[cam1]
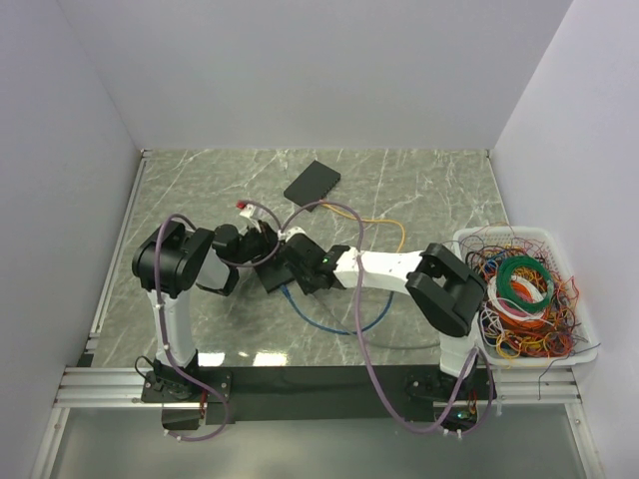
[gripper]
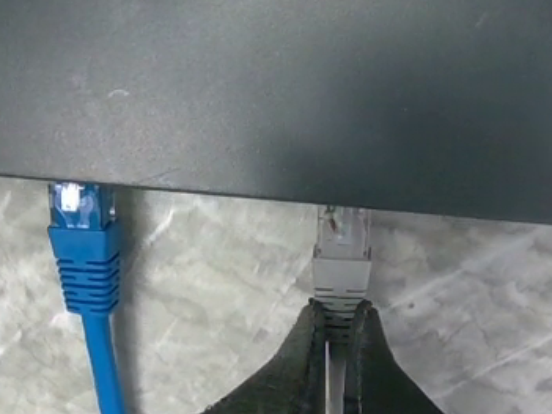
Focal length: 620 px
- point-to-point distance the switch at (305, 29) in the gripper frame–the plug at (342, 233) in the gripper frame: 5 cm
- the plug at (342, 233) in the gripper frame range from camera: 14 cm
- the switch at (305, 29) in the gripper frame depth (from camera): 12 cm
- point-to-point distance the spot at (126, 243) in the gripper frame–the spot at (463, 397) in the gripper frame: 10 cm
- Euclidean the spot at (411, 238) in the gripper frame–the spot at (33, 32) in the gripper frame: 9 cm
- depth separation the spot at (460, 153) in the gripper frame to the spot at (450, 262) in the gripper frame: 3 cm
